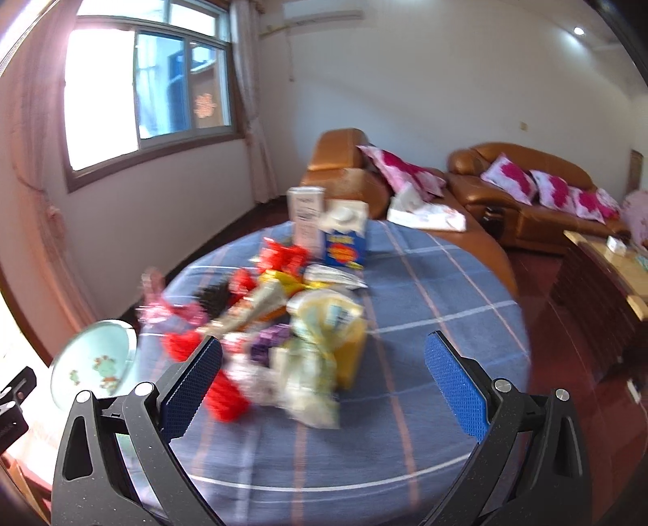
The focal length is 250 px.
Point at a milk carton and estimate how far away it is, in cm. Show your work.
Position in the image: (343, 225)
Endpoints: (323, 232), (365, 235)
Span in pixels = √((365 − 323)² + (235 − 232)²) = 42 px
Real span ≈ 7.2 cm
Depth = focal length × real span / span in pixels = 250 × 7.2 / 42 = 42.9 cm
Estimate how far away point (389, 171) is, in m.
1.370
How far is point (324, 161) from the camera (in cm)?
138.4
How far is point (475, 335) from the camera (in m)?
0.265
